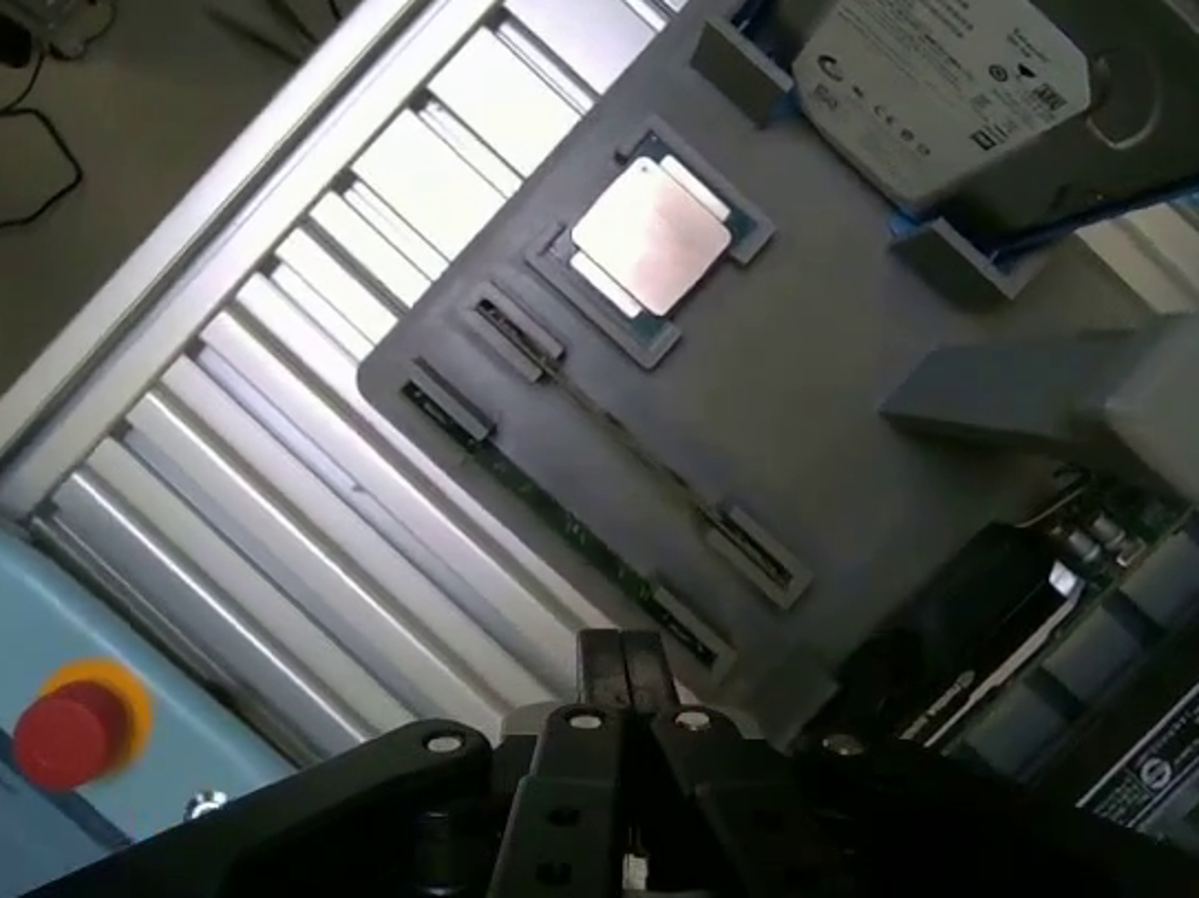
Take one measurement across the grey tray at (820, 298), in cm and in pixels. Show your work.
Real size ≈ 16.4 cm
Edge pixels: (568, 576), (887, 224)
Size in the image = √((887 − 568)² + (576 − 224)²) = 475 px
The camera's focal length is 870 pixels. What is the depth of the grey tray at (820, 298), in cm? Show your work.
Depth = focal length × real size ÷ size in the image = 870 × 16.4 ÷ 475 = 30.0 cm
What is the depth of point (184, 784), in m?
0.271
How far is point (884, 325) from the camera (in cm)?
29.9
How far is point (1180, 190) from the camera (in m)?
0.190
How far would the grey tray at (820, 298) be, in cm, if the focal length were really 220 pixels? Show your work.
Depth = focal length × real size ÷ size in the image = 220 × 16.4 ÷ 475 = 7.6 cm
